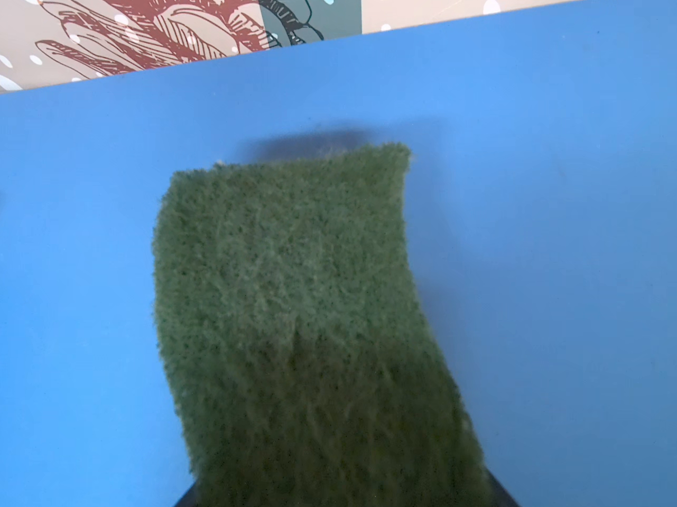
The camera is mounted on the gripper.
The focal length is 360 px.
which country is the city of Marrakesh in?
Marrakesh is in Morocco.

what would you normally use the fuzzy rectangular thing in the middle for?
It looks like a scouring pad, normally used for scrubbing dishes and pans clean.

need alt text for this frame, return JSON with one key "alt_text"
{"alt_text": "Close-up of a fuzzy green scouring pad over a flat blue surface, with a patterned cloth or paper along the top edge."}

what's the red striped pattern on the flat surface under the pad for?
There's no red striped pattern there; the surface under the pad is plain blue.

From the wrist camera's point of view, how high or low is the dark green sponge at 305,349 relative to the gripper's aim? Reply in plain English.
Move 4.0 centimetres up.

